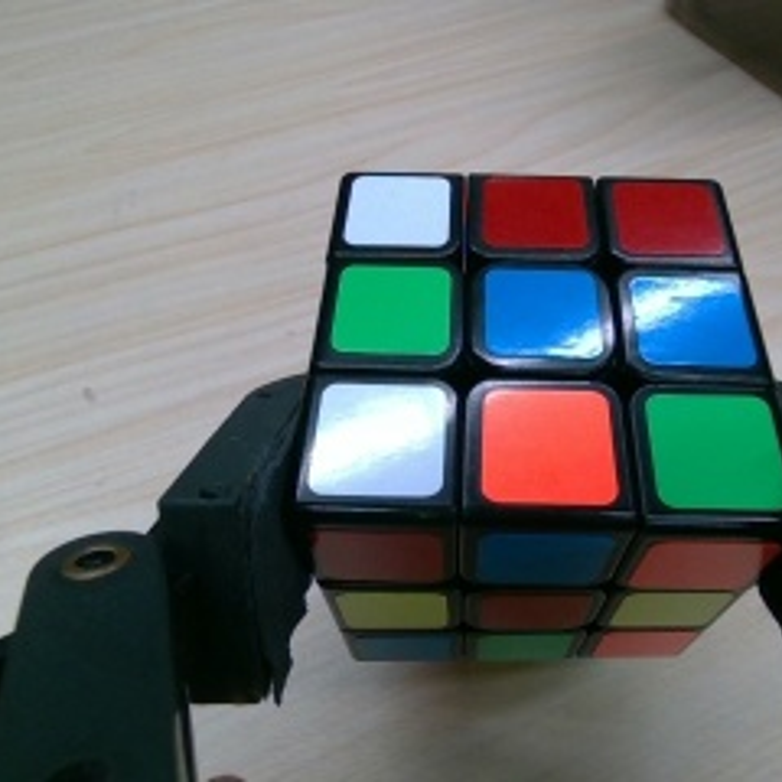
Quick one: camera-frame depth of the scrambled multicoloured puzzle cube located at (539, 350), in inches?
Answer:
3.2 inches
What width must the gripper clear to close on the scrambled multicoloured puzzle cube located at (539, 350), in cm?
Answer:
5.2 centimetres
